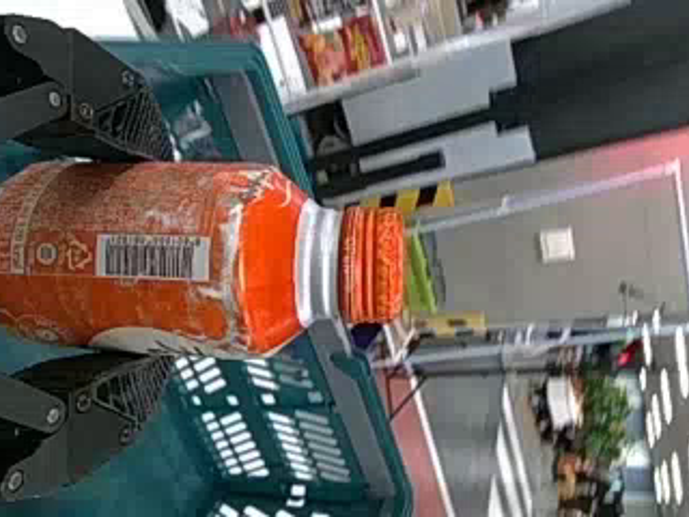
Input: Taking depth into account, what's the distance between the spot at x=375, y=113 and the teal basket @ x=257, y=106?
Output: 179 cm
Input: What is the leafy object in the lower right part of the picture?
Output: It is a green plant.
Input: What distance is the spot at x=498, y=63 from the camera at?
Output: 179 cm
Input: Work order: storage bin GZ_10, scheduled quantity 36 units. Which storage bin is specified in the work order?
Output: GZ_10
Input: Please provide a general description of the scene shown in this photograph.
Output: A black gripper holds an orange bottle above a teal plastic basket, and the view appears turned on its side. Behind it is an indoor space with shelves of goods, a pale wall, yellow and black striped markings, and a leafy plant in the distance.
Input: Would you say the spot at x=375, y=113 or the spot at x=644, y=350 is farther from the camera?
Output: the spot at x=644, y=350
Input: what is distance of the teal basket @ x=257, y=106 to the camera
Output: 34 cm
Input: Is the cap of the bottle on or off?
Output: The cap is on the bottle.
